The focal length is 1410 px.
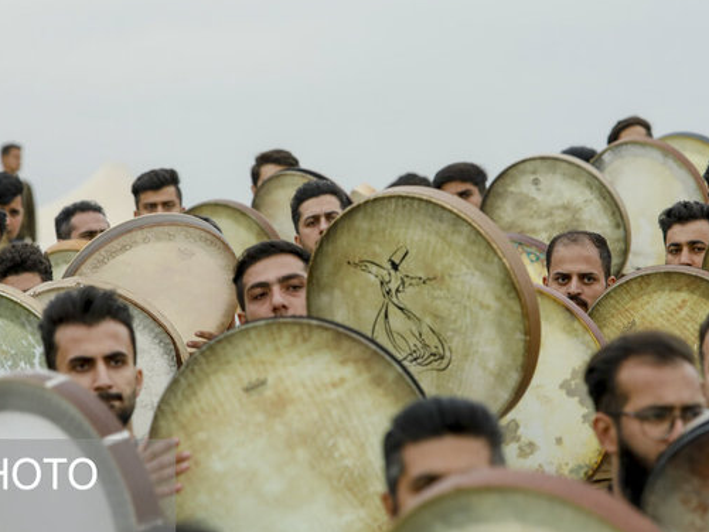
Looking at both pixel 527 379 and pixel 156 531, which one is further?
pixel 527 379

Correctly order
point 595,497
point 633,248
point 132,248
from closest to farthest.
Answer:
point 595,497, point 132,248, point 633,248

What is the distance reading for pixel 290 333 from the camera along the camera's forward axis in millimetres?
3880

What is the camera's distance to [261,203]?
1076cm

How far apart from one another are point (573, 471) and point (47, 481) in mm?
2792

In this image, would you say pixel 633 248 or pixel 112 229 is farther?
pixel 633 248

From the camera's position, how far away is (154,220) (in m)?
6.76

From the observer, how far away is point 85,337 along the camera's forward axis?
410 centimetres

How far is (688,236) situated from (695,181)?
7.92ft

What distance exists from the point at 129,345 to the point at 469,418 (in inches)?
54.4

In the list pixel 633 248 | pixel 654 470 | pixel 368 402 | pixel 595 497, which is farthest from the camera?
pixel 633 248

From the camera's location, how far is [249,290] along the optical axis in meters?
5.58

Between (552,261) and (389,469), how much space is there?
12.3 ft

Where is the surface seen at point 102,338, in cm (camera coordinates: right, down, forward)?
(-73, 21, 410)

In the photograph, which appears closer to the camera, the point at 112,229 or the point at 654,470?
the point at 654,470

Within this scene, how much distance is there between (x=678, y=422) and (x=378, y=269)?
1661 mm

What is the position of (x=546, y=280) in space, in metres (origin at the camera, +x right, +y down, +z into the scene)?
(0.97, 0.08, 7.13)

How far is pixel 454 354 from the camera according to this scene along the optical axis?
4762 millimetres

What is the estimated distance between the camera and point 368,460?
3.77 meters

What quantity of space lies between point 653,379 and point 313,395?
91 centimetres

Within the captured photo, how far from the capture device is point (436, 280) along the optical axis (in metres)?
4.80

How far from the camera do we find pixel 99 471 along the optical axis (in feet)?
9.39

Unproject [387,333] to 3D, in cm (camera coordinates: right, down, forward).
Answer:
(11, 23, 491)
